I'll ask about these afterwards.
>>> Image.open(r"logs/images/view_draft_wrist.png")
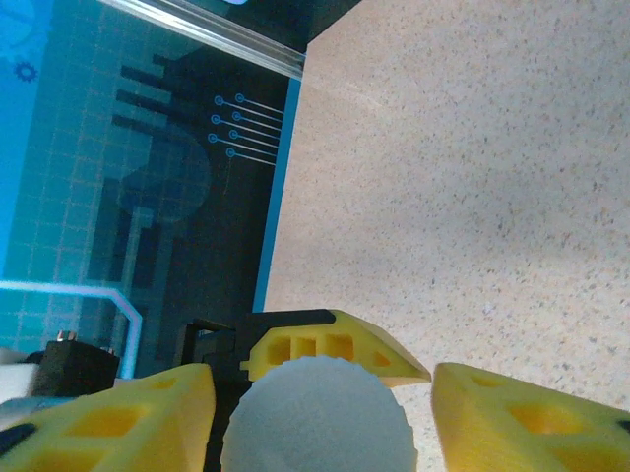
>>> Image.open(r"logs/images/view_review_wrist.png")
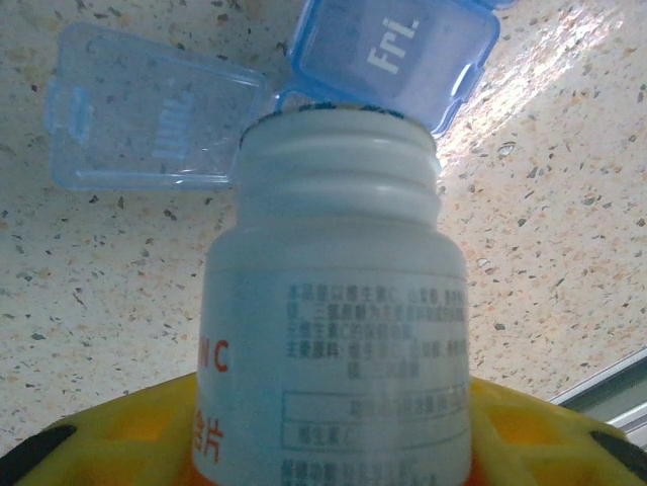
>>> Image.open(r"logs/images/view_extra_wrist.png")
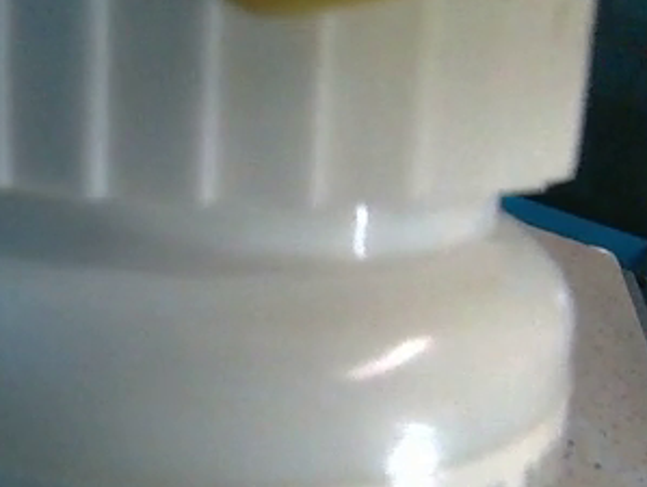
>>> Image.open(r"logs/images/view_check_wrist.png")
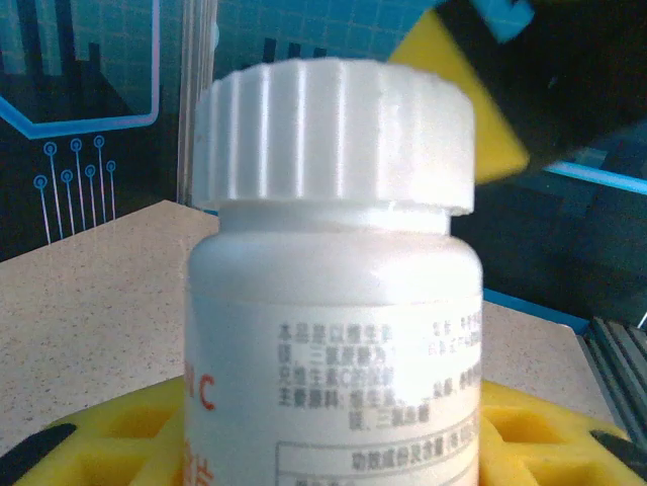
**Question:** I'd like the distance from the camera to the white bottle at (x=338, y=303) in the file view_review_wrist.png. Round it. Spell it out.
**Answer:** Six centimetres.

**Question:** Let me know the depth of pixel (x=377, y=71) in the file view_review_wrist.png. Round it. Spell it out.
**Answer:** Ten centimetres.

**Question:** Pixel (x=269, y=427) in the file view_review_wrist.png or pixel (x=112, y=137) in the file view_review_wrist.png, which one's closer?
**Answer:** Pixel (x=269, y=427) in the file view_review_wrist.png.

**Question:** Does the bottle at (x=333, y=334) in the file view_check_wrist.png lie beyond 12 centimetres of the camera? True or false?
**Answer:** False.

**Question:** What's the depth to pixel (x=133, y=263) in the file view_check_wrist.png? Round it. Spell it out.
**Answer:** Fifty-two centimetres.

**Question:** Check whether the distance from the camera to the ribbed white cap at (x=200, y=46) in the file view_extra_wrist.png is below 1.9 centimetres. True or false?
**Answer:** False.

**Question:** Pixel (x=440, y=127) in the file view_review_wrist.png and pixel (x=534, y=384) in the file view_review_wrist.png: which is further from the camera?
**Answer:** Pixel (x=534, y=384) in the file view_review_wrist.png.

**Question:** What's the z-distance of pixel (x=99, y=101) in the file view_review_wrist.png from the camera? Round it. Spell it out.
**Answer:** Ten centimetres.

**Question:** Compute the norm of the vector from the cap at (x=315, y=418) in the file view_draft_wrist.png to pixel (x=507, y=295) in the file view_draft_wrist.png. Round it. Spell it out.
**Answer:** Twenty-seven centimetres.

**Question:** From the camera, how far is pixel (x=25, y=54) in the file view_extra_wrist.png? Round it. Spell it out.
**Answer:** Five centimetres.

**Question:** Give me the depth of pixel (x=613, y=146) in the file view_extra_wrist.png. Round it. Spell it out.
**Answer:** Sixty-five centimetres.

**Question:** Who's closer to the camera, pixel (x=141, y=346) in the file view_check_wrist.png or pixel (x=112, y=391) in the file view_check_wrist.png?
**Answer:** Pixel (x=112, y=391) in the file view_check_wrist.png.

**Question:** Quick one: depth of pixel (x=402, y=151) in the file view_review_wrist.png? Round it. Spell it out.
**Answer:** Seven centimetres.

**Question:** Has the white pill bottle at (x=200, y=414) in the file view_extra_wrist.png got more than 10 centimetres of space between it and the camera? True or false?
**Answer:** False.

